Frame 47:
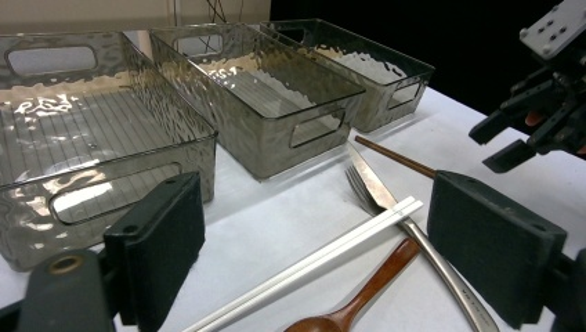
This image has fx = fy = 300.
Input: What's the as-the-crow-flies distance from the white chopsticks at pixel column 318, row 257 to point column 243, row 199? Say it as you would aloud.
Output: Ninety-one millimetres.
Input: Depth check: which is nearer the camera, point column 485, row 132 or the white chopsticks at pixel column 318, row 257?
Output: The white chopsticks at pixel column 318, row 257.
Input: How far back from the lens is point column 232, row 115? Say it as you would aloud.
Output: Three hundred four millimetres.
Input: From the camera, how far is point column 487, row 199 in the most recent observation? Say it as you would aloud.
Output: Seventy-seven millimetres.
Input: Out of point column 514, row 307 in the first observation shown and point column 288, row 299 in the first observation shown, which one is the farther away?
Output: Point column 288, row 299 in the first observation shown.
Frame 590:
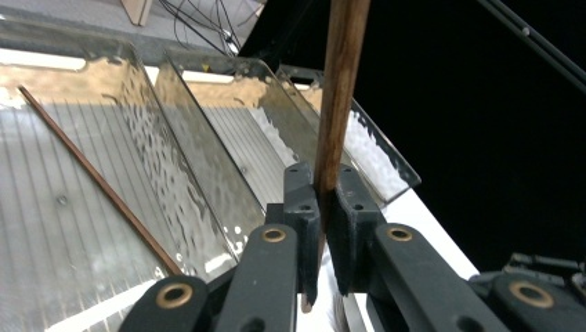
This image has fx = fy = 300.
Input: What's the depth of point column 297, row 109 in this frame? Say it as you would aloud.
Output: Four hundred nine millimetres.
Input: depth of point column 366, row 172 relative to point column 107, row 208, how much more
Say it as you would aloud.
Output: Two hundred ninety-three millimetres.
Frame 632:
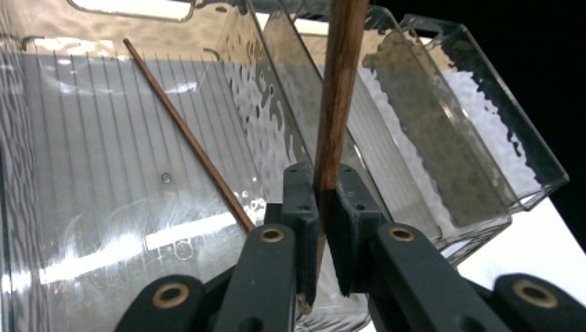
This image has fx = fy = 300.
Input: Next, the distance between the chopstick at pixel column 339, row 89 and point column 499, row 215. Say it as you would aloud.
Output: Two hundred eighty-seven millimetres.
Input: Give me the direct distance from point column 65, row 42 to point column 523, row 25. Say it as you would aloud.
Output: Nine hundred ninety-nine millimetres.
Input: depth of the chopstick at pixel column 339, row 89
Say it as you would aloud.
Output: Seventy-three millimetres.
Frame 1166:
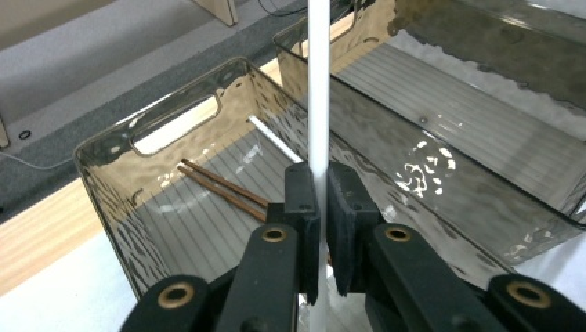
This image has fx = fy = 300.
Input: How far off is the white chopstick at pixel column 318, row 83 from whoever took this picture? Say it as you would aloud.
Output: Eighty-seven millimetres.
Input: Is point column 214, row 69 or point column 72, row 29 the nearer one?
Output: Point column 214, row 69.
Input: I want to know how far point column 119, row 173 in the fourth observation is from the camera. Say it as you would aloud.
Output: Two hundred fifty-eight millimetres.
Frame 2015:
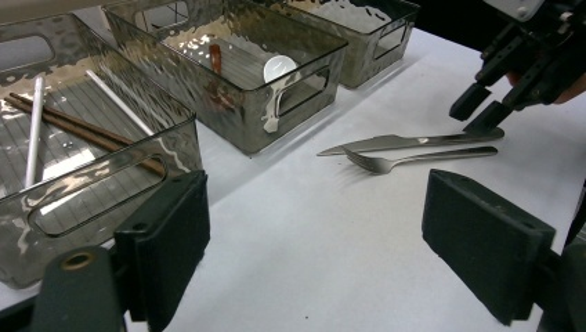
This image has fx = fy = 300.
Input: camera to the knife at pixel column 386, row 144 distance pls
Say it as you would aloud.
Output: Three hundred twenty-nine millimetres.
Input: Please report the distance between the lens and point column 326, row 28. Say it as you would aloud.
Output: Three hundred seventy millimetres.
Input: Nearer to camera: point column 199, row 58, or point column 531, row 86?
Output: Point column 531, row 86.
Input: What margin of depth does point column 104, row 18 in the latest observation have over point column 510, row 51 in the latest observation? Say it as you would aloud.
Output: One hundred six millimetres.
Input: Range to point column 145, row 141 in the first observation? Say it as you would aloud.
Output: Three hundred twenty-nine millimetres.
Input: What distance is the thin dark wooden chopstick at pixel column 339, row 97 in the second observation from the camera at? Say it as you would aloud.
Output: Seventy-four millimetres.
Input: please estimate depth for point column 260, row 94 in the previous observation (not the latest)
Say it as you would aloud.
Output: Two hundred seventy-five millimetres.
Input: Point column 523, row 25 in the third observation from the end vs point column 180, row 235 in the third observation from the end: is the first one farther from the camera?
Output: Yes.
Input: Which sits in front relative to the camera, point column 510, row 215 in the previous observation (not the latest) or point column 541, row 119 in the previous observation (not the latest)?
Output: Point column 510, row 215 in the previous observation (not the latest).
